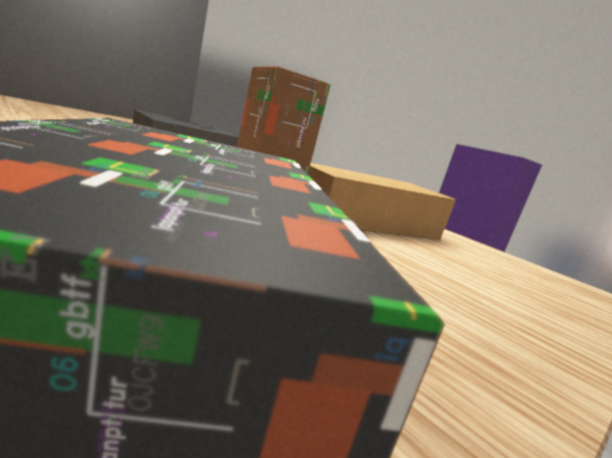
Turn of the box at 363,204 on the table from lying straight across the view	25°
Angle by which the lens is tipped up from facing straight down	75°
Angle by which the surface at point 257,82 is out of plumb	0°
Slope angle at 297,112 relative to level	90°
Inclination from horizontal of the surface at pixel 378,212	90°
